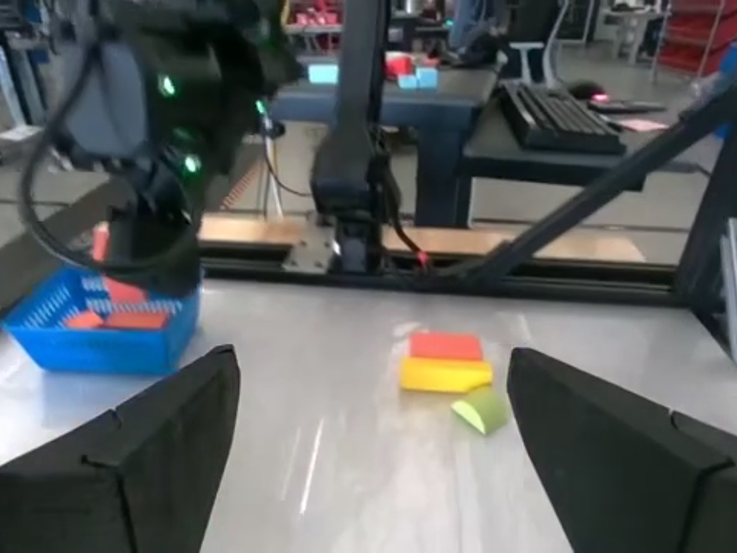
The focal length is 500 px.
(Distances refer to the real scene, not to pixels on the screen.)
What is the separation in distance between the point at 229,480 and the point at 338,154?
325 millimetres

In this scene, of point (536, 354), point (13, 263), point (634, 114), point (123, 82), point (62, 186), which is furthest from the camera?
point (62, 186)

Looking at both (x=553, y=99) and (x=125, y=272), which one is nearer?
(x=125, y=272)

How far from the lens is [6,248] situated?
2.555 metres

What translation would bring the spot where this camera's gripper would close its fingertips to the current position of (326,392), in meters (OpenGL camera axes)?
(-0.040, -0.083, -0.330)

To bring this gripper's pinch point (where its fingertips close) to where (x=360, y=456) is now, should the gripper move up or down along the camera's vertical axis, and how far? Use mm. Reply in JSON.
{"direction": "down", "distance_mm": 118}

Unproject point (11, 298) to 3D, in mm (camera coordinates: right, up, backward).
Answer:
(-404, -25, -530)

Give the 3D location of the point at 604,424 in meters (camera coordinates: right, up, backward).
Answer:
(0.036, -0.022, -0.078)

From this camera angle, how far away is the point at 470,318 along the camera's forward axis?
54.5 centimetres

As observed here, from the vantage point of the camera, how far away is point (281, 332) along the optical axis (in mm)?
516

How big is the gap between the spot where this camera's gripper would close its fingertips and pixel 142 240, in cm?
24.7

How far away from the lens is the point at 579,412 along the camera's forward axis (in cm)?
8.4

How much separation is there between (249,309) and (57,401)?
0.208m

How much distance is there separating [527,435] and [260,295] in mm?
500

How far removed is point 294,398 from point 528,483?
198mm

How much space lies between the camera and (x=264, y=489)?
13.81 inches

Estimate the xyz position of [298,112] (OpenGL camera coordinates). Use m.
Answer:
(-0.139, 0.321, -0.971)

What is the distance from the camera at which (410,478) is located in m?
0.366

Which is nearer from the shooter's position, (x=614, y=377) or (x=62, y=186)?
(x=614, y=377)

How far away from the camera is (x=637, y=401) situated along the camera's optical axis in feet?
0.265

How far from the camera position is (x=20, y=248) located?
8.392 feet

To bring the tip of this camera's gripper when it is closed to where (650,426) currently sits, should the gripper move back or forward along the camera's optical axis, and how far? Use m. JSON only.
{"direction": "back", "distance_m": 0.038}

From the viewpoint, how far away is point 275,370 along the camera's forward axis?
46.2 cm

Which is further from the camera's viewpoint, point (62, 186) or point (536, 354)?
point (62, 186)

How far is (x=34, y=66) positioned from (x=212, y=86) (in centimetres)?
499.3

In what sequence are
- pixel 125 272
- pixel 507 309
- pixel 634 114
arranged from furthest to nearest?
pixel 634 114 > pixel 507 309 > pixel 125 272

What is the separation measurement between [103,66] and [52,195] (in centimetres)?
357.4
